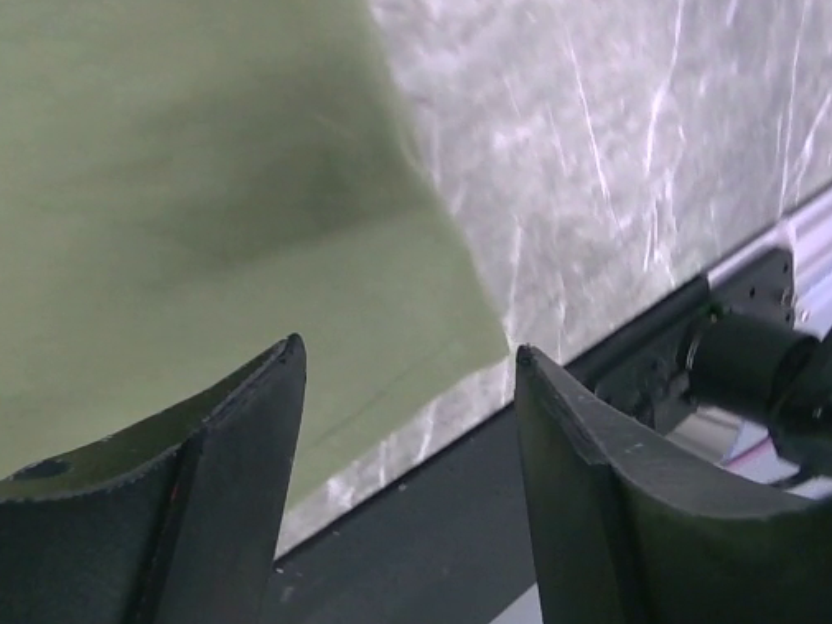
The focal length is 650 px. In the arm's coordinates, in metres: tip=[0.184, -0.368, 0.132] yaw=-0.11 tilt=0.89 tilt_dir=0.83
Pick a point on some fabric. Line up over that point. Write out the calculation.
Fabric: at (167, 178)
Spot straight below the gripper: (238, 275)
Error right in the image ≈ -0.024 m
Error up in the image ≈ 0.037 m
Image right, in the arm's axes = (cos(yaw), sin(yaw)) = (cos(-0.11), sin(-0.11)) = (0.994, -0.110)
Image up, in the arm's axes = (-sin(yaw), cos(yaw)) = (0.110, 0.994)
Move = error right × image right + error up × image up = -0.024 × (0.994, -0.110) + 0.037 × (0.110, 0.994) = (-0.020, 0.039) m
Goal = tip + move = (0.184, -0.368) + (-0.020, 0.039) = (0.164, -0.329) m
Length of the move = √((-0.020)² + 0.039²) = 0.044 m
Lined up to begin with (within 0.02 m)? 0.044 ≥ 0.02, so no
